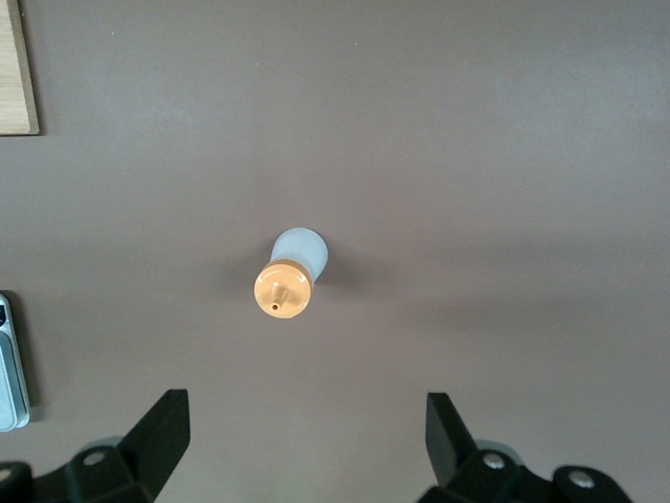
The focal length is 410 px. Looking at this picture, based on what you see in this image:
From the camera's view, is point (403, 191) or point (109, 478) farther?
point (403, 191)

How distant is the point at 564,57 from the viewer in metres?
0.47

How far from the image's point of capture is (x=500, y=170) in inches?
19.62

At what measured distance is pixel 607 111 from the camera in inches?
18.90

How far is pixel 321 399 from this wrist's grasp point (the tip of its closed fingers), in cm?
43.7

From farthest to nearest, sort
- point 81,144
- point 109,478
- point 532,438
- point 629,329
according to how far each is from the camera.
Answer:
point 532,438 > point 629,329 > point 81,144 > point 109,478

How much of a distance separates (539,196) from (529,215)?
0.03 m

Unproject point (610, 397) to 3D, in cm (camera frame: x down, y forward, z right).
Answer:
(20.2, 56.1, 38.3)

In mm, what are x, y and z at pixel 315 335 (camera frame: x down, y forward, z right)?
(113, 553, -30)

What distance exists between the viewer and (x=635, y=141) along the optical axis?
1.597 ft

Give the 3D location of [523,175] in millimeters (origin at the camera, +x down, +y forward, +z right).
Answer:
(-96, 499, 231)

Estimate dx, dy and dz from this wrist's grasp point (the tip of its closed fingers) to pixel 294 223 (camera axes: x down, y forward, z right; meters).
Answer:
(-0.098, 0.356, -0.044)

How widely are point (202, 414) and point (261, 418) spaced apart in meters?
0.09

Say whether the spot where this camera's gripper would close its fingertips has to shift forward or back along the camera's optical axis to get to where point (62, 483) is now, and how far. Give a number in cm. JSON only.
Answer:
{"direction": "back", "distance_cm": 6.5}

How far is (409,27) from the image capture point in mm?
466

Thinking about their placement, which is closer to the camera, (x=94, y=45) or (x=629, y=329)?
(x=94, y=45)

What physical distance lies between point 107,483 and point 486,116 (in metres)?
0.50

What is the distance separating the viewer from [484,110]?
484mm

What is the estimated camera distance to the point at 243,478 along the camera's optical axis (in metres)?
0.61

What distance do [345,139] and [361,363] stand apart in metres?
0.30

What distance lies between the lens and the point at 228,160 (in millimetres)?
505

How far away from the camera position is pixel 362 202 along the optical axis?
1.679 feet

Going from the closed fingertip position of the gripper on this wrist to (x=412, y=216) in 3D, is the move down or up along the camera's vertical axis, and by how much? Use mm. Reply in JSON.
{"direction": "up", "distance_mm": 106}

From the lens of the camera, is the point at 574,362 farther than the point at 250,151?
Yes

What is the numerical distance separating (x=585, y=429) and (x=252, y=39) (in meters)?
0.69

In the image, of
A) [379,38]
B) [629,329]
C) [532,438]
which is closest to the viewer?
[379,38]

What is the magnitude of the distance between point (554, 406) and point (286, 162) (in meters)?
0.50
